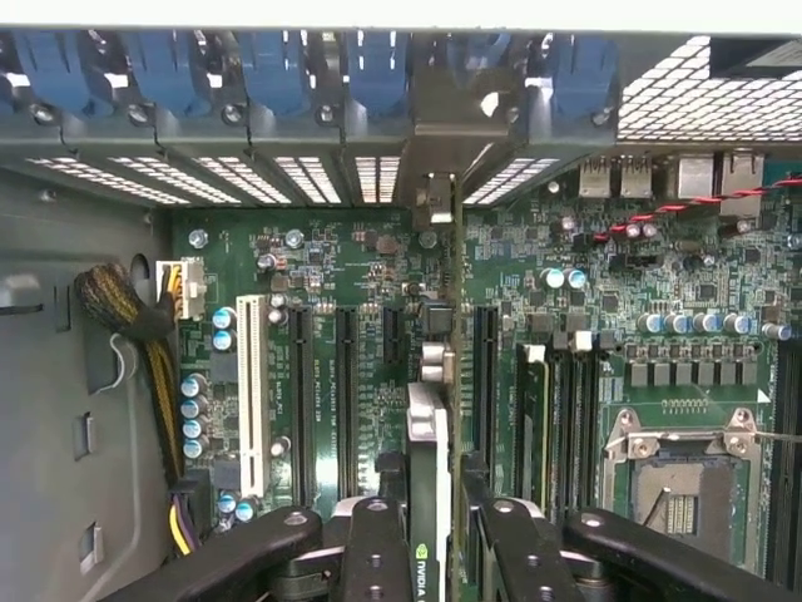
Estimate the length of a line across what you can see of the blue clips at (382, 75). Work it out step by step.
Physical span ≈ 1.1 cm
Opposite edges: (348, 75), (406, 75)
Span in the image = 406 − 348 = 58 px
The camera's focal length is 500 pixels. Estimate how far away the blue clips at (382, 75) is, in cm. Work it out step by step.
Distance from the camera = focal length × physical span ÷ span in the image = 500 × 1.1 ÷ 58 = 9.5 cm
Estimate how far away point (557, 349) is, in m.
0.206
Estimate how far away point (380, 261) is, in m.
0.219
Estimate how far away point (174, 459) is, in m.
0.214
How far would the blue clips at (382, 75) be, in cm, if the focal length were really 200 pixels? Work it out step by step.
Distance from the camera = focal length × physical span ÷ span in the image = 200 × 1.1 ÷ 58 = 3.8 cm
